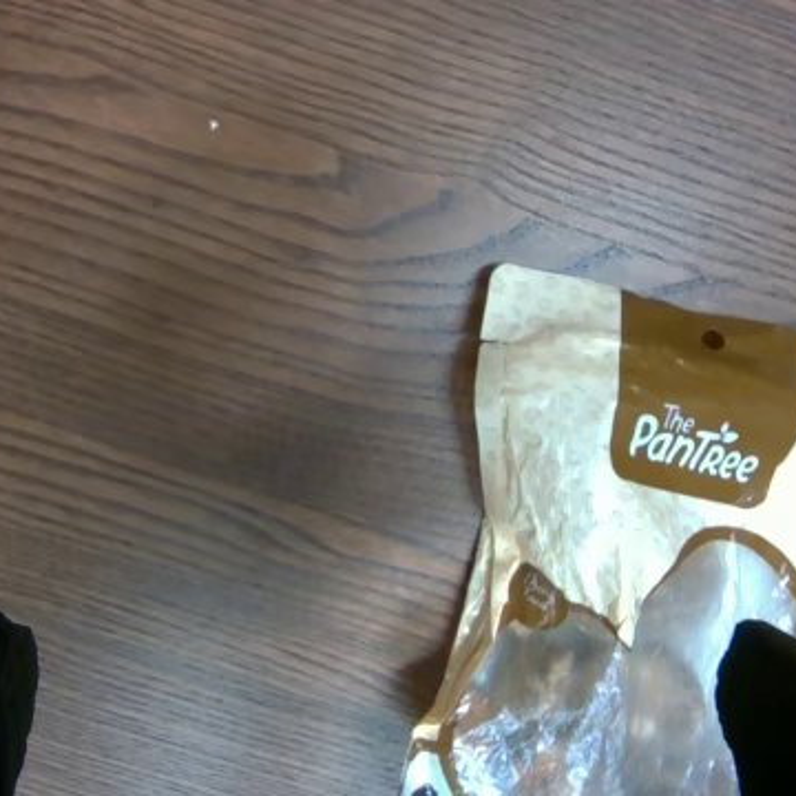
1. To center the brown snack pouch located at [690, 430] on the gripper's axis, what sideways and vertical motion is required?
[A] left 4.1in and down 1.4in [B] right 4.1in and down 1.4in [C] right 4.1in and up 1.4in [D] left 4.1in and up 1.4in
[B]
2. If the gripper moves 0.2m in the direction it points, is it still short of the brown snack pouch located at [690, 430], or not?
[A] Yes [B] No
[B]
